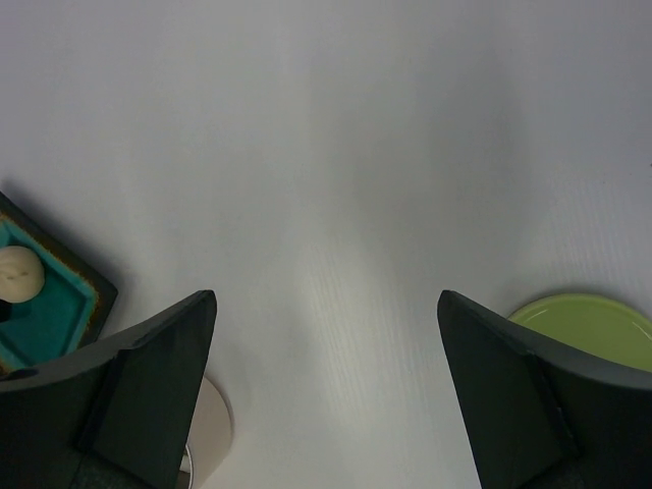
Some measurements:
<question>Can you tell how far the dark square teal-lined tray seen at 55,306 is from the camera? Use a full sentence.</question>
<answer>The photo places the dark square teal-lined tray seen at 55,306 at a depth of 42.1 centimeters.</answer>
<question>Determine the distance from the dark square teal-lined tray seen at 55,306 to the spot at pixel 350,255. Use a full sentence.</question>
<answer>distance from the dark square teal-lined tray seen at 55,306 to the spot at pixel 350,255 is roughly 33.1 centimeters</answer>
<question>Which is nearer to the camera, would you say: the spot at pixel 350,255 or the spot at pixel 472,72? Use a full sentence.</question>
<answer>From the camera's viewpoint, the closer of the spot at pixel 350,255 and the spot at pixel 472,72 is the spot at pixel 472,72.</answer>
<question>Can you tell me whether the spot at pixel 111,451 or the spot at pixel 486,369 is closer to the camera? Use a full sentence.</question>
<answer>The spot at pixel 111,451 and the spot at pixel 486,369 differ in depth, and the closer of them is the spot at pixel 111,451.</answer>
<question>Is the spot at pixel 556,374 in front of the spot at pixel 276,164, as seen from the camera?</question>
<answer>Yes</answer>
